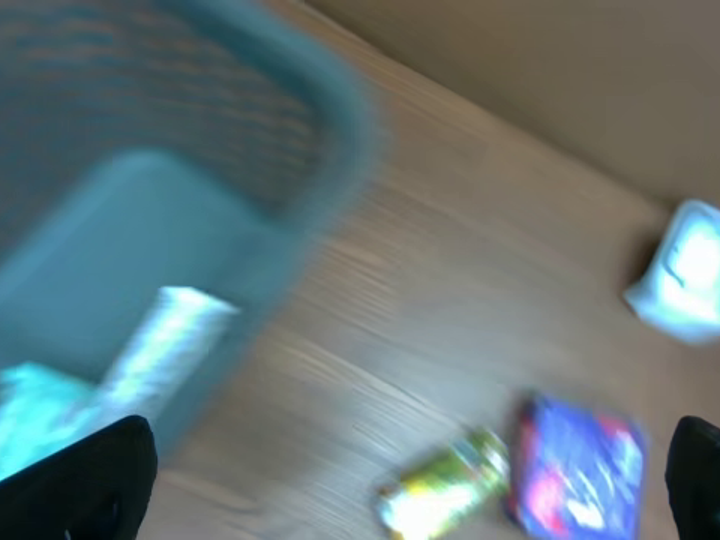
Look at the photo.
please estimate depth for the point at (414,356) Looks like 54 cm.
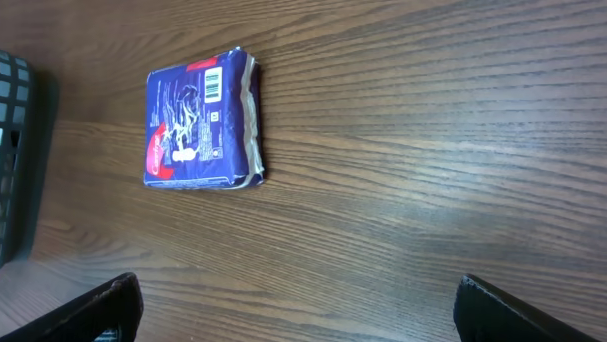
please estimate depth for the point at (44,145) Looks like 53 cm.
